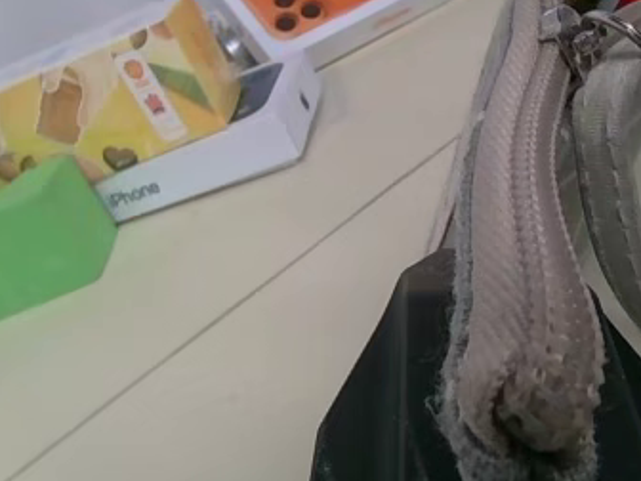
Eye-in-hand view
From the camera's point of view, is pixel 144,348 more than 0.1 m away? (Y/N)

Y.

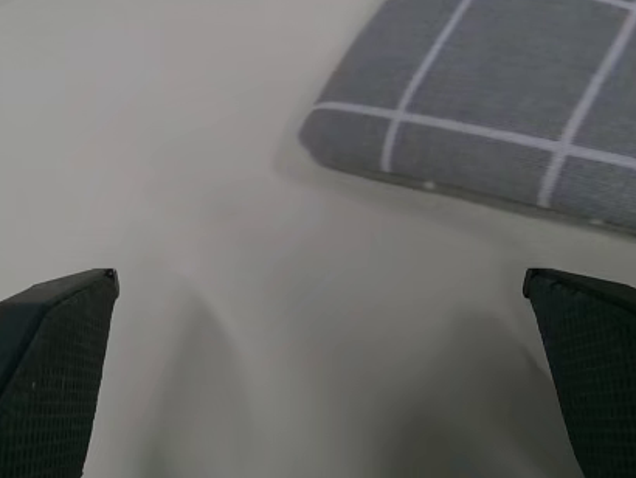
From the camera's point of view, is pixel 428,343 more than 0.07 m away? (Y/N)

Y.

